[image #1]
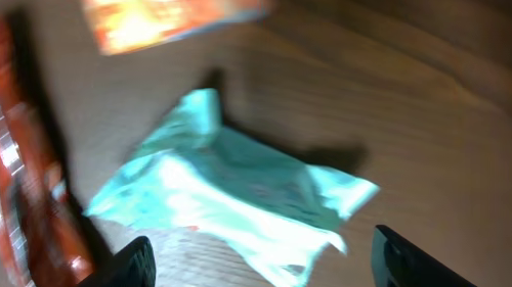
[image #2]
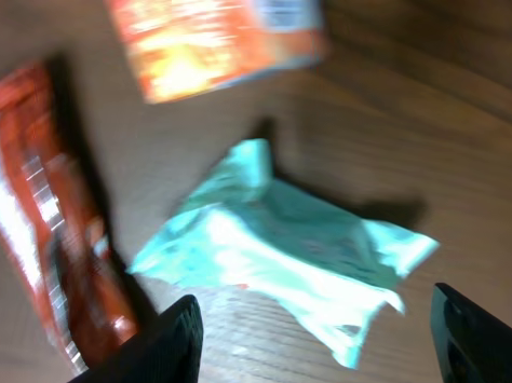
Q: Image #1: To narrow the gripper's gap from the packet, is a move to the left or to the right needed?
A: Left
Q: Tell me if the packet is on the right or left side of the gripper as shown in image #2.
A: Left
